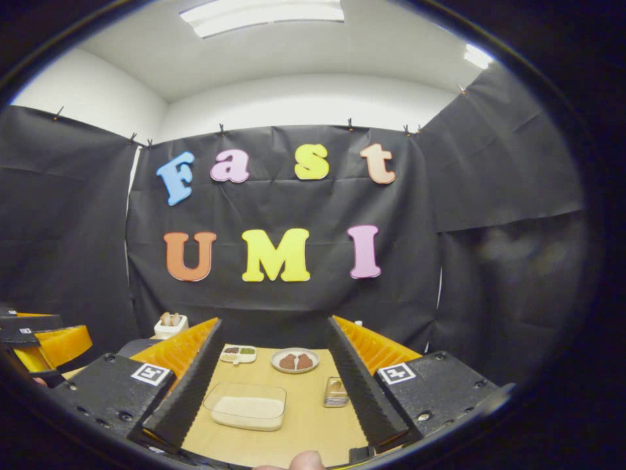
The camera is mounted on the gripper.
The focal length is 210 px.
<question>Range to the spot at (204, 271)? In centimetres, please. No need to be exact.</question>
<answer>98</answer>
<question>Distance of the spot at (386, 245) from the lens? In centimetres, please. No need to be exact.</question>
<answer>108</answer>
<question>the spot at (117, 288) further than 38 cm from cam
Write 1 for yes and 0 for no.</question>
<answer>1</answer>
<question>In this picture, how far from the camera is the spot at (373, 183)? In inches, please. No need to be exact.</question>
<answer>46</answer>
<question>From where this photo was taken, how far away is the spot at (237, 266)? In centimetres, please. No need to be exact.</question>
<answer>102</answer>
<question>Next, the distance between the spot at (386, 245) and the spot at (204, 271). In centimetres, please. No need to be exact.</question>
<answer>99</answer>
